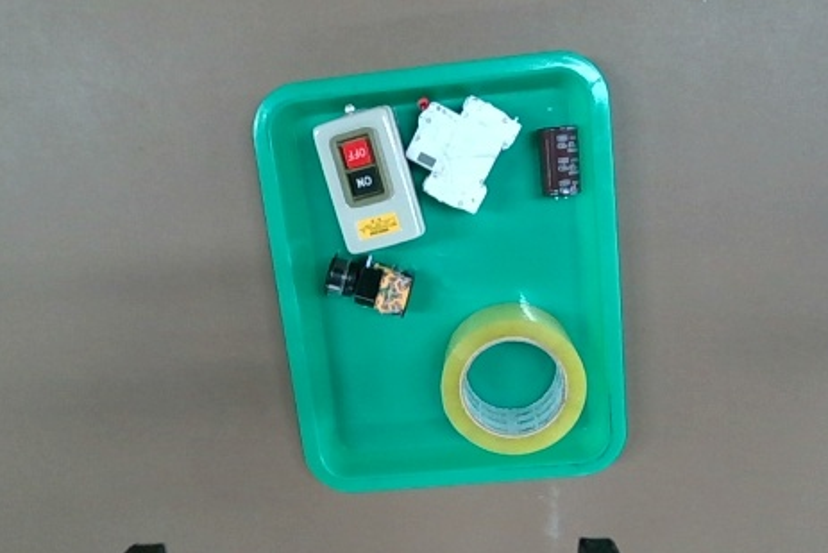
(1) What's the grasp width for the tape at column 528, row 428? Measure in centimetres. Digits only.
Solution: 10.9
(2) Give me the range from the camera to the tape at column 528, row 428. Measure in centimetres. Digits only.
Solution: 54.8
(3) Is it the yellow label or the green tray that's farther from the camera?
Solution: green tray
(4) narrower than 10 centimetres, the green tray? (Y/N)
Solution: N
